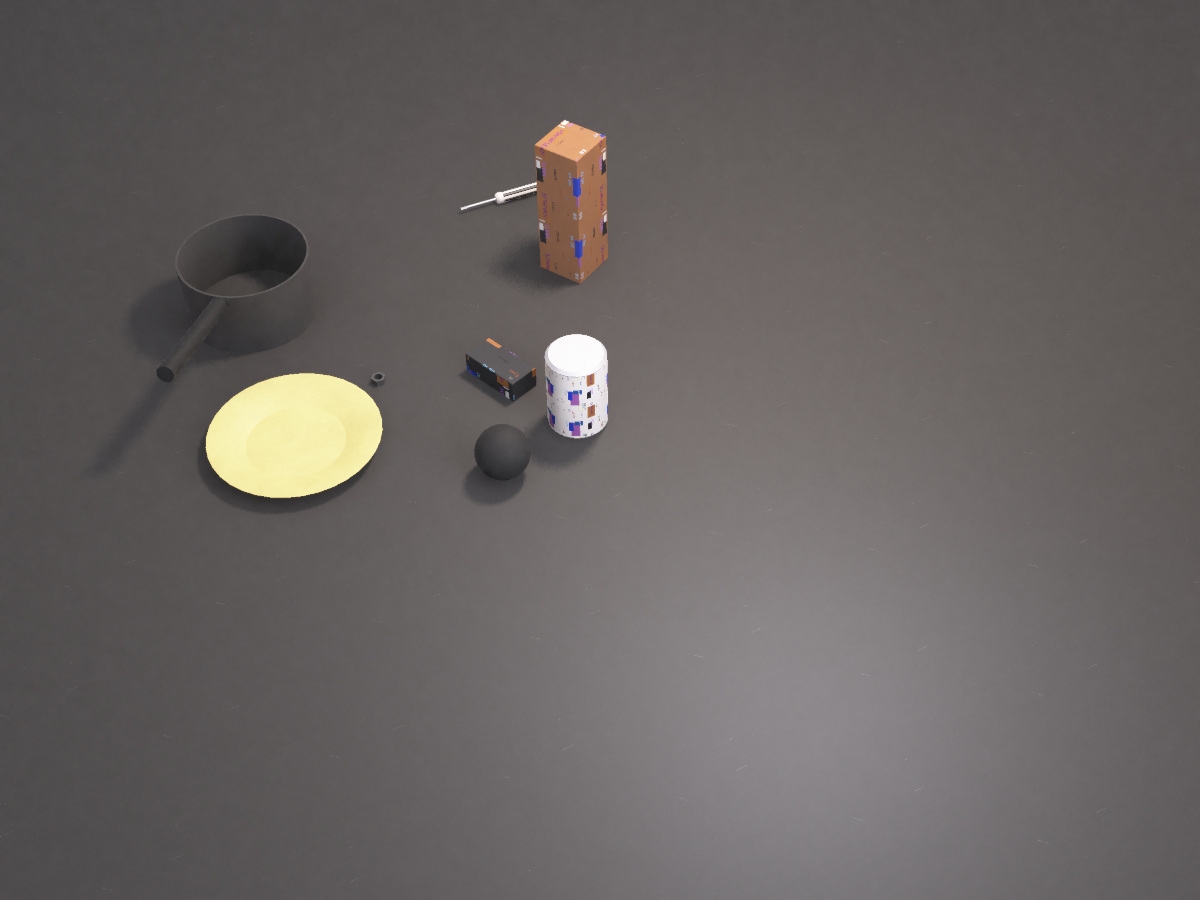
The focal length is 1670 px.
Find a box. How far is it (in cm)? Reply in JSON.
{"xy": [501, 369], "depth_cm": 206.9}
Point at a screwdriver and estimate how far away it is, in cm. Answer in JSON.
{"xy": [510, 194], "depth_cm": 234.6}
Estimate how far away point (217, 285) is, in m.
2.23
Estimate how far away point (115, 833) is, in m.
1.65
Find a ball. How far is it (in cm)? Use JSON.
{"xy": [502, 452], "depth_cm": 193.1}
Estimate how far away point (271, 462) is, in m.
2.00
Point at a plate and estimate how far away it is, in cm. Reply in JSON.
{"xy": [294, 435], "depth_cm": 203.1}
